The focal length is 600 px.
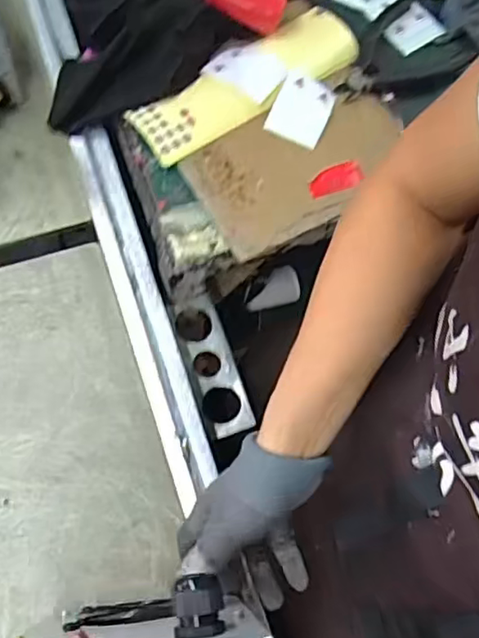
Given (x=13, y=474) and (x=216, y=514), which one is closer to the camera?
(x=216, y=514)

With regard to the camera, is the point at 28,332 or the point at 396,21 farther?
the point at 396,21

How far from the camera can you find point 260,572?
46.8cm

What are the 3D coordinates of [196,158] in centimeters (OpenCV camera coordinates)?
(-4.4, -16.5, 61.0)

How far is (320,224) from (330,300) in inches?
7.82

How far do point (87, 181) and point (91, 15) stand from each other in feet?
0.571

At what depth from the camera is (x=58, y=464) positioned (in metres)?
0.514

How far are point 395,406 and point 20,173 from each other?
0.446 metres

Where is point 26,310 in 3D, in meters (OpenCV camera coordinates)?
(-0.204, -0.008, 0.559)

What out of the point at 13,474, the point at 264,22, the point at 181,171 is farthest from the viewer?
the point at 264,22

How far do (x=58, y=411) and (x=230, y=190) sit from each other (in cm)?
27.3

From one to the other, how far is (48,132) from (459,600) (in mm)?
566

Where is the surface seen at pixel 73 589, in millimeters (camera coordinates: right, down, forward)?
(-137, 222, 483)

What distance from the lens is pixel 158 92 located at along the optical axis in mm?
610

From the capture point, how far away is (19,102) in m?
0.631

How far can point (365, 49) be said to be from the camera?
0.679m

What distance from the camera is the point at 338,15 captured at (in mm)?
695

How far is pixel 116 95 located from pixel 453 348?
473 millimetres

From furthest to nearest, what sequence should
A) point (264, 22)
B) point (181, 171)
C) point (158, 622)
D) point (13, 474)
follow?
point (264, 22) > point (181, 171) > point (13, 474) > point (158, 622)

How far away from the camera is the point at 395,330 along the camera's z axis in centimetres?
42.3

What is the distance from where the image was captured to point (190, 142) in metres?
0.606

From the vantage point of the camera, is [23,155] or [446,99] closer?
[446,99]

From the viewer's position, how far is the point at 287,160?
62.2 cm
